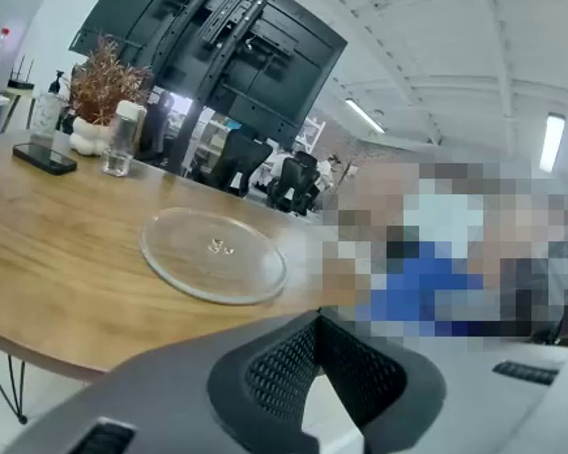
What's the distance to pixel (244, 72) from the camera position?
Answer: 0.727 m
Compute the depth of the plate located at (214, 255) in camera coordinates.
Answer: 0.315 m
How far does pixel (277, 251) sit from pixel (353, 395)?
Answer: 0.355 m
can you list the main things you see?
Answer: wooden table, clear round glass plate, phone, clear bottle or jar with a white lid, dried plant in a white pot, pump bottle, back of a big screen, office chairs, ceiling lights
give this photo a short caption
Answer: gripper near a glass plate on a wooden table
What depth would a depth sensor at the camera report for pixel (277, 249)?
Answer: 0.433 m
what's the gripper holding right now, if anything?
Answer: nothing
